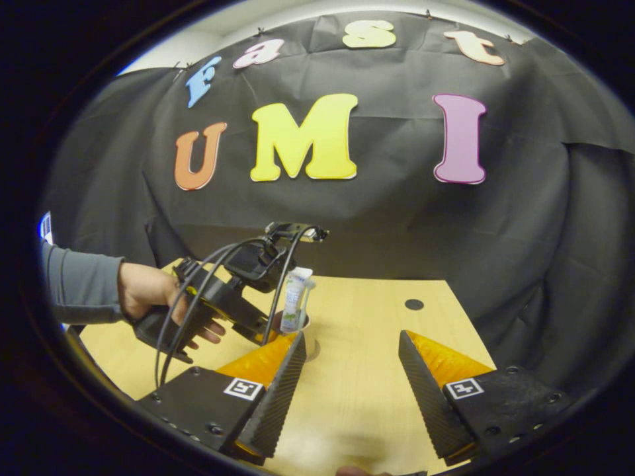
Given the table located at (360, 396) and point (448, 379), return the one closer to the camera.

point (448, 379)

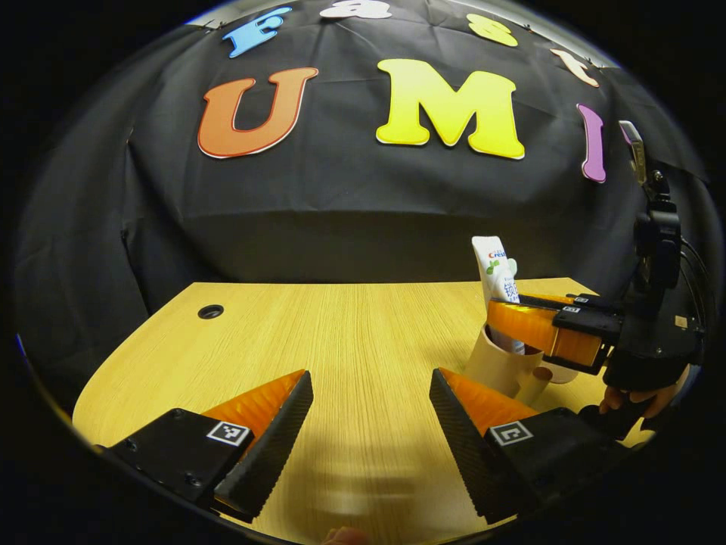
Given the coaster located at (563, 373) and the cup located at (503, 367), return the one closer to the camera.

cup

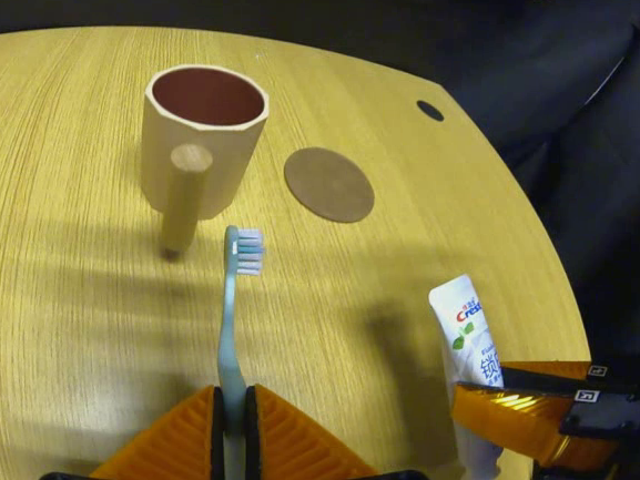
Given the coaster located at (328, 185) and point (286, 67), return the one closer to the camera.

coaster located at (328, 185)

